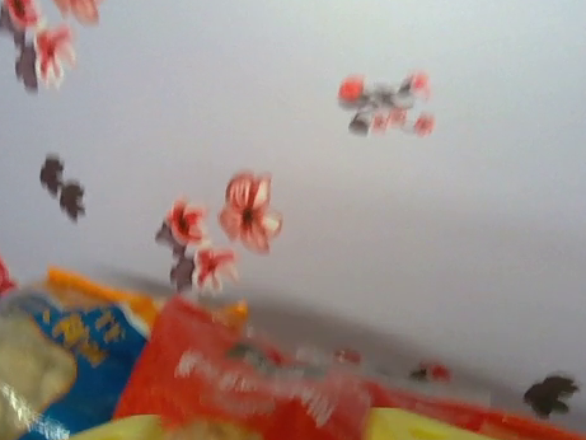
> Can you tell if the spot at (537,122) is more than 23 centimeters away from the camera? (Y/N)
Y
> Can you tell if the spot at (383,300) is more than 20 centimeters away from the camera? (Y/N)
Y
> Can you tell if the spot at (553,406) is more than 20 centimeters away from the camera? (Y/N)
Y
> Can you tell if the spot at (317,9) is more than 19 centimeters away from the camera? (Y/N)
Y
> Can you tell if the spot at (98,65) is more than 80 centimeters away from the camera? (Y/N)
N
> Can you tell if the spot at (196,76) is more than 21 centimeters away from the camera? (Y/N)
Y
